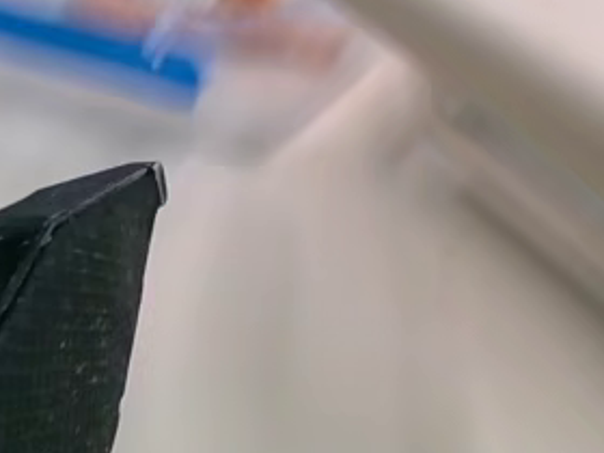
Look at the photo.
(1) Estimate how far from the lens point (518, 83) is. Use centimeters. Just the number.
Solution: 11.3
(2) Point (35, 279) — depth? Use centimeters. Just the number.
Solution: 7.4
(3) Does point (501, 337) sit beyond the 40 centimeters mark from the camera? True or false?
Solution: false
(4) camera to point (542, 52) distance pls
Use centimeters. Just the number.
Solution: 10.8
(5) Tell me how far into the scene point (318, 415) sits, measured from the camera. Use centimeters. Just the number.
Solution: 24.0
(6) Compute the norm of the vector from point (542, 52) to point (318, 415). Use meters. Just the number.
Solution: 0.153
